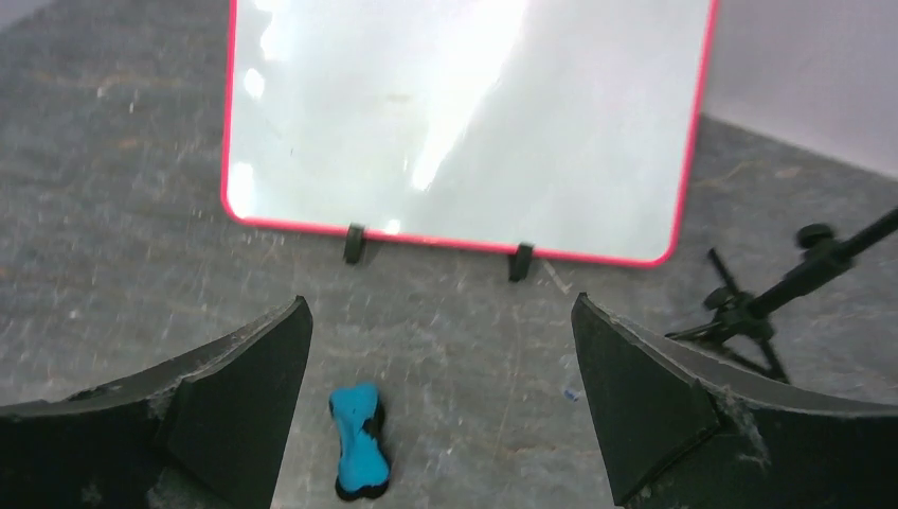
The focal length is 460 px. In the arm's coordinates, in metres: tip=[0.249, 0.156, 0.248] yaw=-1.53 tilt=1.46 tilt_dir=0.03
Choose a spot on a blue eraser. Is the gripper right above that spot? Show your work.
Blue eraser: pixel (357, 408)
Going straight down, the gripper lands at: (421, 446)
Error right in the picture ≈ -0.049 m
Error up in the picture ≈ 0.022 m
Picture right, in the arm's axes = (cos(yaw), sin(yaw)) = (cos(-1.53), sin(-1.53)) = (0.041, -0.999)
Picture up, in the arm's axes = (-sin(yaw), cos(yaw)) = (0.999, 0.041)
Move = error right × picture right + error up × picture up = -0.049 × (0.041, -0.999) + 0.022 × (0.999, 0.041) = (0.020, 0.050) m
New position = tip + move = (0.249, 0.156) + (0.020, 0.050) = (0.269, 0.206) m
Distance to move = √(0.020² + 0.050²) = 0.054 m
Lined up (within 0.02 m)? 0.054 ≥ 0.02, so no
